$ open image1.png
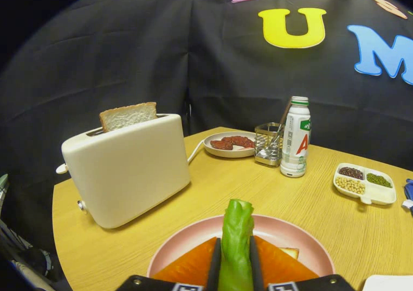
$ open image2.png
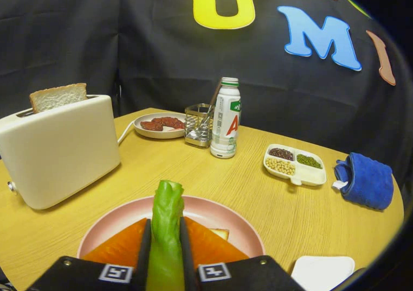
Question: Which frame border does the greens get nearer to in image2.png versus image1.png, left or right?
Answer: left

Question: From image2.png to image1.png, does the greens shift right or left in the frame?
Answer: right

